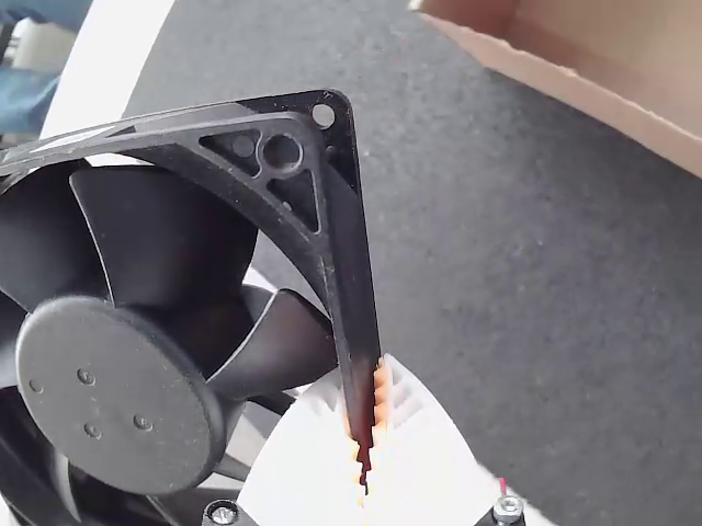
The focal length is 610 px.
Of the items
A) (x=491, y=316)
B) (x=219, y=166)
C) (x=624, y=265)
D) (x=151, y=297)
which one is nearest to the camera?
(x=219, y=166)

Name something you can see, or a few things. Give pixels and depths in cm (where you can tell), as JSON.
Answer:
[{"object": "box", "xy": [592, 66], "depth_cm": 31.5}, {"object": "fan", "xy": [166, 318]}]

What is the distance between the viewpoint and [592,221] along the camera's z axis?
0.315m

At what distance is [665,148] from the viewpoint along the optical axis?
0.880 feet

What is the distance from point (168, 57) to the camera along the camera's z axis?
0.553 meters

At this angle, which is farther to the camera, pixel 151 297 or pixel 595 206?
pixel 595 206

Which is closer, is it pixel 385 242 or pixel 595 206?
pixel 595 206

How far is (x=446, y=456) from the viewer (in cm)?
11.1

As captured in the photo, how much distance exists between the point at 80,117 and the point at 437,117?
1.661 ft

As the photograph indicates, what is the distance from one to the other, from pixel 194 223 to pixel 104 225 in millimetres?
21

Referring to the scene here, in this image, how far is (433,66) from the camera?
0.377m

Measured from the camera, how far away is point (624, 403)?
0.299m

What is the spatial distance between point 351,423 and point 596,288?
0.766 feet

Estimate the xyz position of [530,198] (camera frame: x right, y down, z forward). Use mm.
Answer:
(99, -45, 338)

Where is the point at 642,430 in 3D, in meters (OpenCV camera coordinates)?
(0.157, 0.086, 0.291)

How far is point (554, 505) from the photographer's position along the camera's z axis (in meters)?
0.318

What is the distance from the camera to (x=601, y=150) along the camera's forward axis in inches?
12.31

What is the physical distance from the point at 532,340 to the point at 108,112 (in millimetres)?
533
